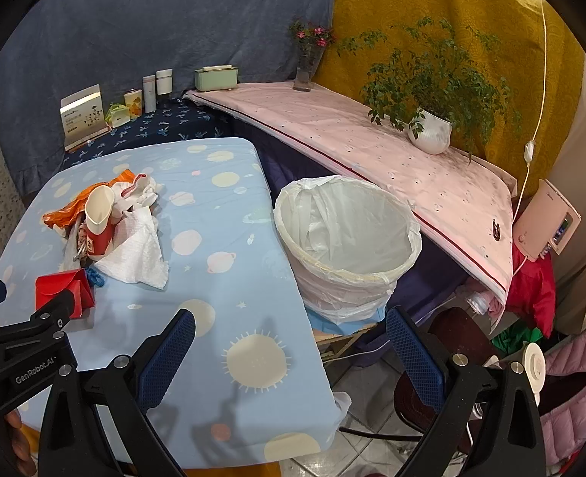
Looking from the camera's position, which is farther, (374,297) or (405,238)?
(405,238)

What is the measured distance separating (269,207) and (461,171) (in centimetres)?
68.9

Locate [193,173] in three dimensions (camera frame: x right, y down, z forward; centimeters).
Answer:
(-20.5, -13.5, 44.5)

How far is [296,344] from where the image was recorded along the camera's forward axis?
24.0 centimetres

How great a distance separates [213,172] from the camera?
1.485 feet

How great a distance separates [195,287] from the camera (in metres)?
0.270

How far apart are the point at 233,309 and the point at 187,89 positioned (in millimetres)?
1177

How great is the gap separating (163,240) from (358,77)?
119.3 centimetres

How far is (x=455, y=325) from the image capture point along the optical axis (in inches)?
22.27

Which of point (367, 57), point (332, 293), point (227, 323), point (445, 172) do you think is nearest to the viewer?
point (227, 323)

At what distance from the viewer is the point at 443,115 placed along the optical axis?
0.634 m

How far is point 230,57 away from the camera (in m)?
0.930

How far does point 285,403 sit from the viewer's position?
0.192 meters

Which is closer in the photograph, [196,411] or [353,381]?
[196,411]

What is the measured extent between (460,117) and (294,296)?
0.658 metres

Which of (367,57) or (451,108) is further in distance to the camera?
(367,57)

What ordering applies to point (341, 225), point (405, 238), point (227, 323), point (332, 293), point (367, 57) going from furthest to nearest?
point (367, 57) > point (341, 225) > point (405, 238) > point (332, 293) > point (227, 323)

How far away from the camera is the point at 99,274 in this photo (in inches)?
9.94

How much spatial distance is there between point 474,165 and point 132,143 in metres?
1.283

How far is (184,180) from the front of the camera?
0.423 metres

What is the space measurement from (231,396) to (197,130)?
0.913 meters

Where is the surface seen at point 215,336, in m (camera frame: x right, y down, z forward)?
(-0.085, 0.106, 0.231)

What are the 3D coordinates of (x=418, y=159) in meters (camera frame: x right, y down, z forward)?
(0.373, -0.235, 0.604)
